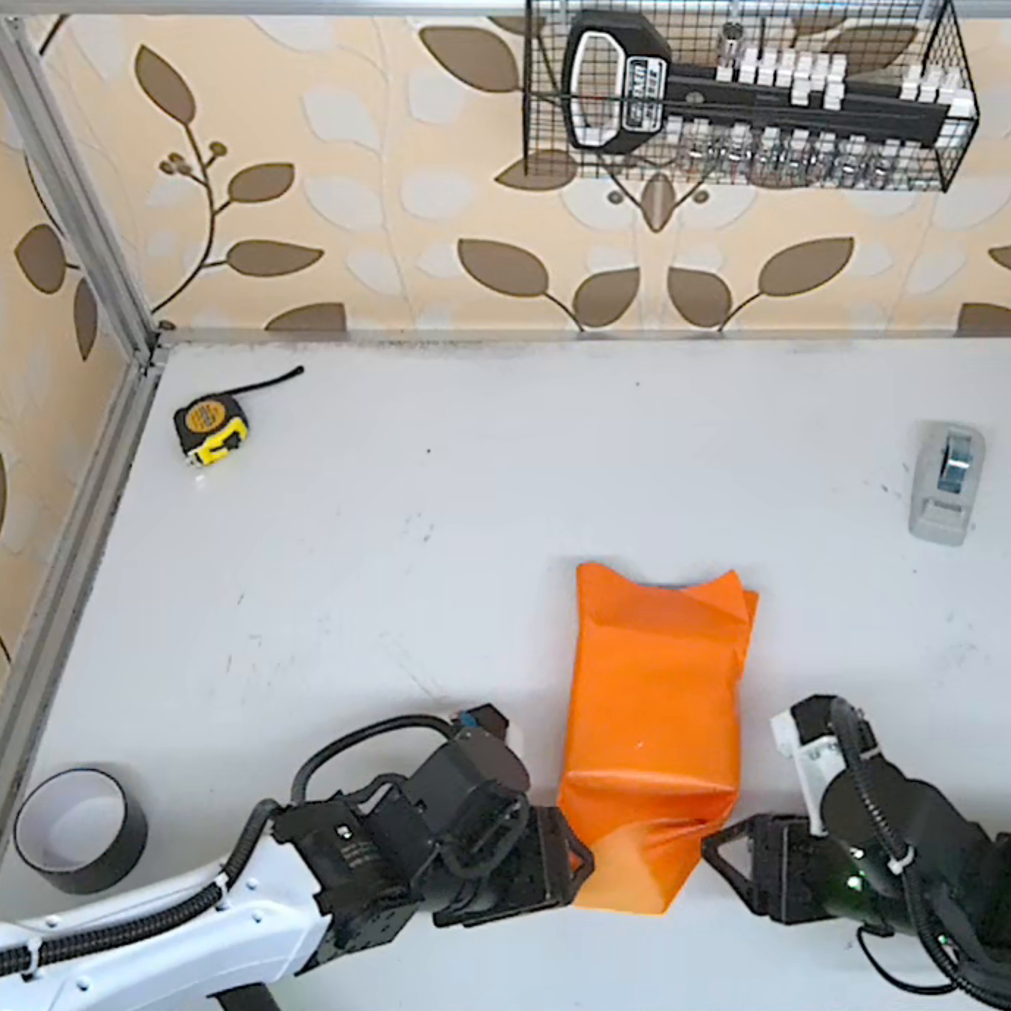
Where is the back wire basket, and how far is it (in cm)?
(650, 60), 83.2 cm
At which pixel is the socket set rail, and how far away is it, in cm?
(624, 94), 86.1 cm
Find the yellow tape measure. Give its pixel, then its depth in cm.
(207, 427), 110.3 cm
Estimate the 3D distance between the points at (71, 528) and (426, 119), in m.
0.56
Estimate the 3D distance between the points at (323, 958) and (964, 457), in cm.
73.5
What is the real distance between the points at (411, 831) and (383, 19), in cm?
70.1
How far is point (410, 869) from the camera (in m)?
0.65
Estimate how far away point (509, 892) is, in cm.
74.1
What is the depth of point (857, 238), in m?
1.17
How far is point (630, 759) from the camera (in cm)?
84.8
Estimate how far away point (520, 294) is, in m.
1.23
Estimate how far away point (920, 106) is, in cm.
83.7
